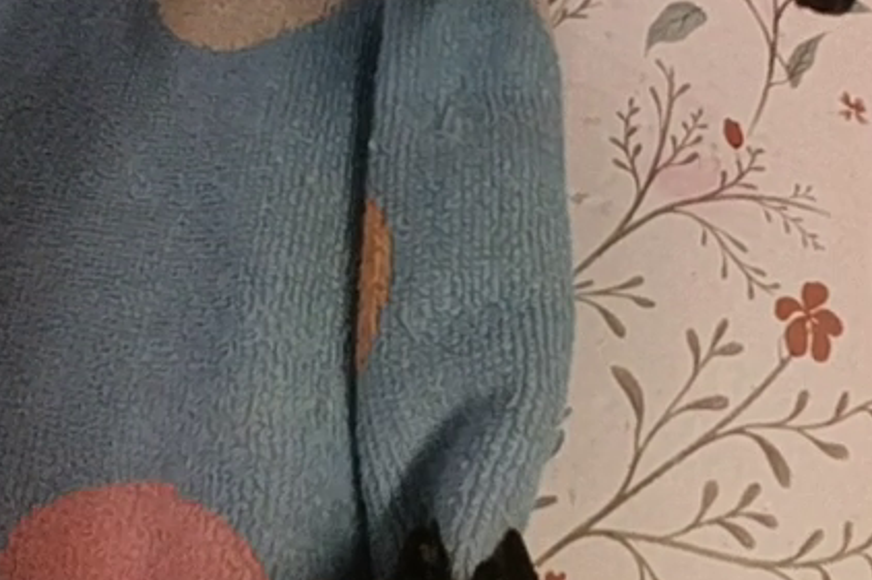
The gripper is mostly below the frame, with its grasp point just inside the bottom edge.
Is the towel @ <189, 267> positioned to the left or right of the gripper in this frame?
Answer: Left
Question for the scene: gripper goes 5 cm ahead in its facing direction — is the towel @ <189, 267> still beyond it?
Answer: No
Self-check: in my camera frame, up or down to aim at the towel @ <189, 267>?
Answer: Up
